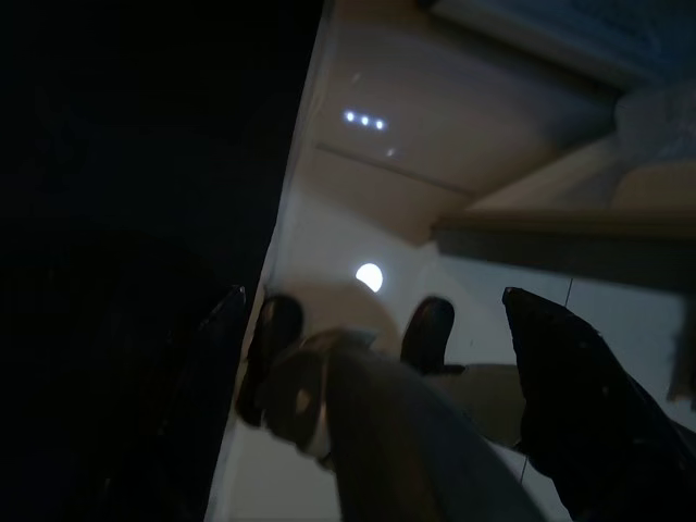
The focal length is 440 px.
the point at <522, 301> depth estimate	4.1 in
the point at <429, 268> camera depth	27.7 in
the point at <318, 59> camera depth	24.9 in
